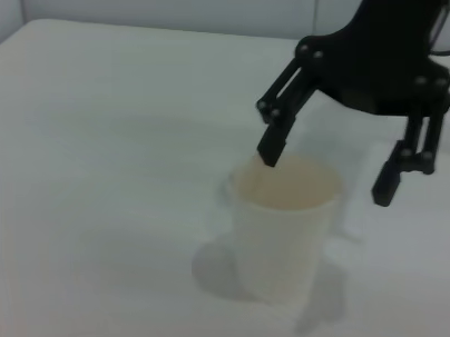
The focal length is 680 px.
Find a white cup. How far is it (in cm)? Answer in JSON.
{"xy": [274, 247], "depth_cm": 41.3}
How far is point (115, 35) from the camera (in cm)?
84.2
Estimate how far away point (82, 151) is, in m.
0.600
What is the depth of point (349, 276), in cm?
46.7
